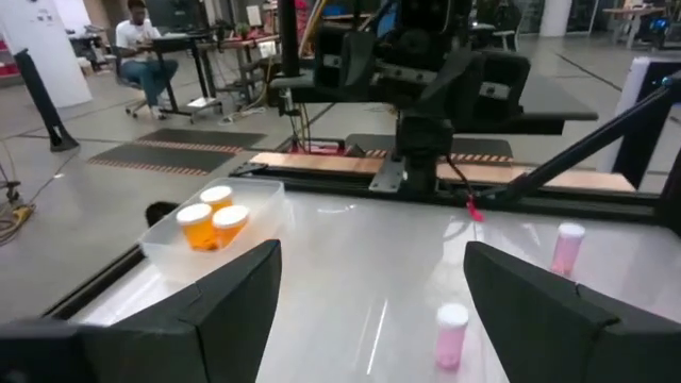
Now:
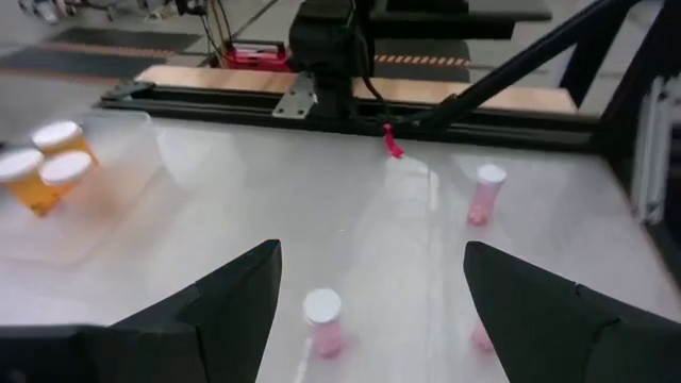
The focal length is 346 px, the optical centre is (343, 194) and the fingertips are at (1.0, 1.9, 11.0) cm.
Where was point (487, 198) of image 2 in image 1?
[569, 252]
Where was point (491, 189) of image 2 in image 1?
[573, 243]
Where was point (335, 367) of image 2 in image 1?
[456, 379]
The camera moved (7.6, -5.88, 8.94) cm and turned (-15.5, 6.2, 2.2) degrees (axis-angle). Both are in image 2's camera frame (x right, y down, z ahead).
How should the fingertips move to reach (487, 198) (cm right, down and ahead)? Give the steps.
In image 1: (569, 252)
Lens distortion: small
With the camera's turn undone = (569, 252) rotated by (15.5, -6.2, -2.2) degrees = (518, 150)
Parallax in y = 150 - 198 = -48 px
Pixels from centre = 150 - 194 = -44 px
Depth = (focal length × move down - pixels from centre × move ahead) / parallax = (346 × (-5.88) - (-44) × 8.94) / (-48) = (-2034.48 - (-393.36)) / (-48) = -1641.12 / (-48) = 34.2 cm
Right of the camera ≈ 14.4 cm
Down from the camera ≈ 0.4 cm
Offset = (right, down, depth) - fingertips = (14.4, 0.4, 34.2) - (1.0, 1.9, 11.0) = (13.4, -1.5, 23.2) cm
Would the fingertips close on that exact spot? no
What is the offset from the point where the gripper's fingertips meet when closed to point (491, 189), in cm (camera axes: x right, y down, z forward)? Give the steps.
In image 1: (573, 243)
Lens distortion: small
With the camera's turn undone = (573, 243) rotated by (15.5, -6.2, -2.2) degrees = (523, 141)
Parallax in y = 141 - 189 = -48 px
Pixels from centre = 141 - 194 = -53 px
Depth = (focal length × move down - pixels from centre × move ahead) / parallax = (346 × (-5.88) - (-53) × 8.94) / (-48) = (-2034.48 - (-473.82)) / (-48) = -1560.66 / (-48) = 32.5 cm
Right of the camera = (x - centre x) × depth / focal length = (491 - 343) × 32.5 / 346 = 13.9 cm
Down from the camera = (y - centre y) × depth / focal length = (189 - 194) × 32.5 / 346 = -0.5 cm
Offset = (right, down, depth) - fingertips = (13.9, -0.5, 32.5) - (1.0, 1.9, 11.0) = (12.9, -2.4, 21.5) cm
Would the fingertips close on that exact spot? no
